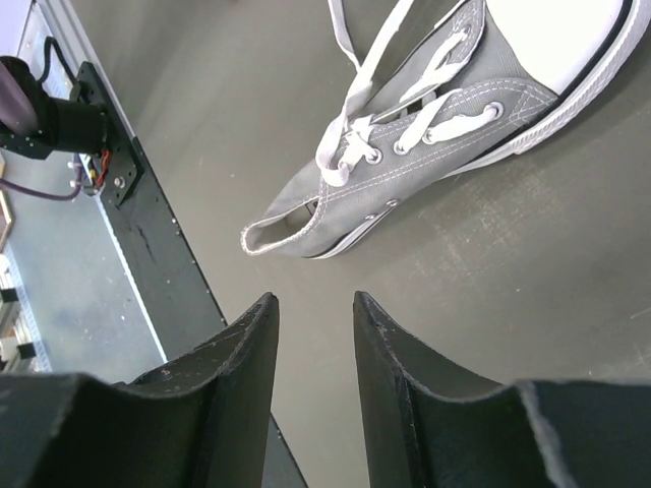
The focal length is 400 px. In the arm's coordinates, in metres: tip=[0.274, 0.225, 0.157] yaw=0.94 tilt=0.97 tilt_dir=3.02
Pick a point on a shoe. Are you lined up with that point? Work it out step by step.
Shoe: at (500, 73)
Where the gripper would land if lowered vertically: (442, 267)
Error right in the image ≈ 0.043 m
Error up in the image ≈ 0.104 m
Image right, in the arm's axes = (cos(yaw), sin(yaw)) = (cos(0.94), sin(0.94)) = (0.590, 0.808)
Image up, in the arm's axes = (-sin(yaw), cos(yaw)) = (-0.808, 0.590)
Move = error right × image right + error up × image up = 0.043 × (0.590, 0.808) + 0.104 × (-0.808, 0.590) = (-0.059, 0.096) m
New position = tip + move = (0.274, 0.225) + (-0.059, 0.096) = (0.215, 0.321) m
Distance to move = √((-0.059)² + 0.096²) = 0.113 m
Lined up (within 0.02 m)? 0.113 ≥ 0.02, so no
